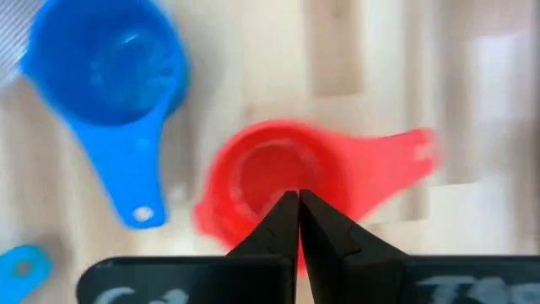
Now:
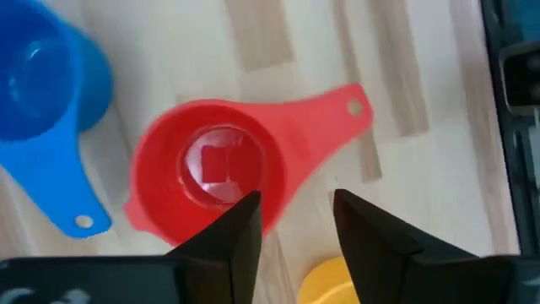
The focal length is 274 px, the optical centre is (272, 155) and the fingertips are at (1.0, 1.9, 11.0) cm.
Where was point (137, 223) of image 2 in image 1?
[206, 225]
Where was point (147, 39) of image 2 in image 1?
[230, 45]
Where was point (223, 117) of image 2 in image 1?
[294, 138]
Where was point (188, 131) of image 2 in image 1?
[257, 145]
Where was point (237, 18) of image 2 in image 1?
[316, 42]
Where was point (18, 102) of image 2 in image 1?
[101, 88]
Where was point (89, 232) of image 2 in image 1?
[144, 225]
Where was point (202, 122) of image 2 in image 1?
[272, 139]
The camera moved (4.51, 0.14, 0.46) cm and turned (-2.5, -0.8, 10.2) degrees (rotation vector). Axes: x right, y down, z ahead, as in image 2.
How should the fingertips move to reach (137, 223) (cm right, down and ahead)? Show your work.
Match in image 1: (206, 225)
Lens distortion: small
Without the rotation = (206, 225) rotated by (2.5, 0.8, -10.2) degrees = (223, 222)
Parallax in x = 223 − 137 = 86 px
Pixels from centre = 223 − 272 = -49 px
Depth = (focal length × move right − pixels from centre × move ahead) ÷ parallax = (274 × 4.51 − (-49) × 0.46) ÷ 86 = (1235.74 − (-22.54)) ÷ 86 = 1258.28 ÷ 86 = 14.6 cm
Right of the camera = (x − centre x) × depth ÷ focal length = (137 − 272) × 14.6 ÷ 274 = -7.2 cm
Down from the camera = (y − centre y) × depth ÷ focal length = (223 − 155) × 14.6 ÷ 274 = 3.6 cm
Offset = (right, down, depth) − fingertips = (-7.2, 3.6, 14.6) − (1.0, 1.9, 11.0) = (-8.2, 1.7, 3.6) cm
If I closed now, would that point be between the fingertips? no
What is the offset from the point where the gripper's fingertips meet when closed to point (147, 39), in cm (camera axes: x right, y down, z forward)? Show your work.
Match in image 1: (230, 45)
Lens distortion: small
Without the rotation = (230, 45) rotated by (2.5, 0.8, -10.2) degrees = (213, 40)
Parallax in x = 213 − 147 = 66 px
Pixels from centre = 213 − 272 = -59 px
Depth = (focal length × move right − pixels from centre × move ahead) ÷ parallax = (274 × 4.51 − (-59) × 0.46) ÷ 66 = (1235.74 − (-27.14)) ÷ 66 = 1262.88 ÷ 66 = 19.1 cm
Right of the camera ≈ -8.9 cm
Down from the camera ≈ -8.2 cm
Offset = (right, down, depth) − fingertips = (-8.9, -8.2, 19.1) − (1.0, 1.9, 11.0) = (-9.9, -10.1, 8.1) cm
If I closed now, would that point be between the fingertips? no
